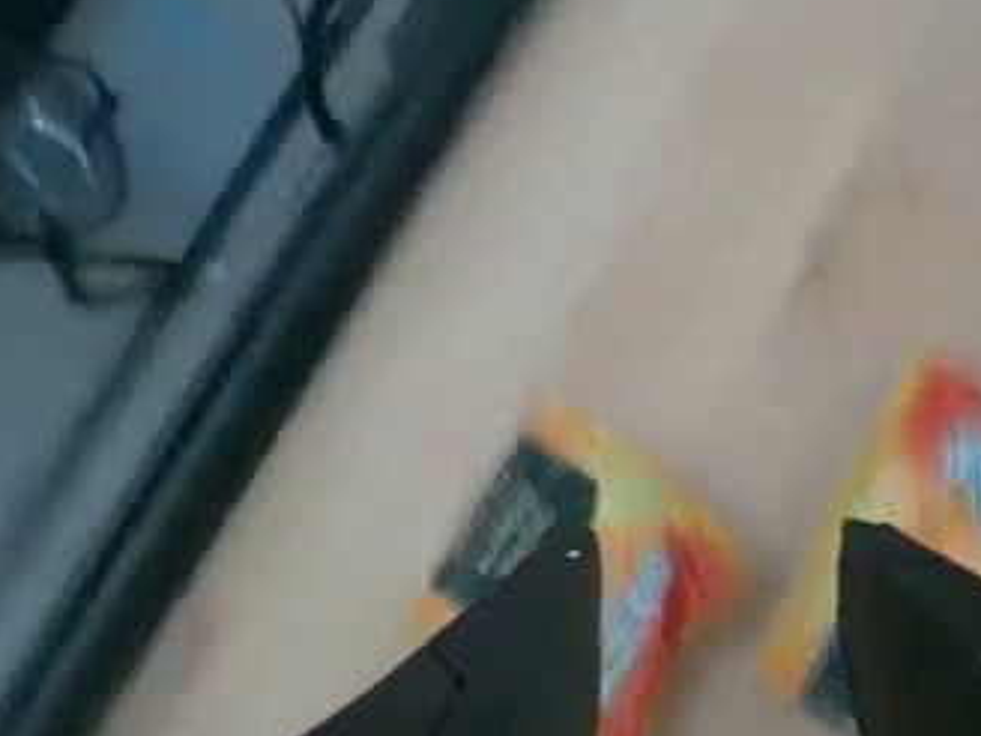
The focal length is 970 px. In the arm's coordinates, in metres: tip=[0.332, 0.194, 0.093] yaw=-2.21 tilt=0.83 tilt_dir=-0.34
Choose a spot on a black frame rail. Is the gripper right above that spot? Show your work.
Black frame rail: pixel (303, 309)
Going straight down, the gripper lands at: (821, 665)
Gap right in the picture ≈ -0.129 m
Gap up in the picture ≈ 0.098 m
Picture right, in the arm's axes = (cos(yaw), sin(yaw)) = (cos(-2.21), sin(-2.21)) = (-0.597, -0.803)
Picture up, in the arm's axes = (-sin(yaw), cos(yaw)) = (0.803, -0.597)
Move = gap right * picture right + gap up * picture up = -0.129 * (-0.597, -0.803) + 0.098 * (0.803, -0.597) = (0.156, 0.045) m
New position = tip + move = (0.332, 0.194) + (0.156, 0.045) = (0.488, 0.239) m
Length of the move = sqrt(0.156^2 + 0.045^2) = 0.162 m
Lined up (within 0.02 m)? 0.162 >= 0.02, so no
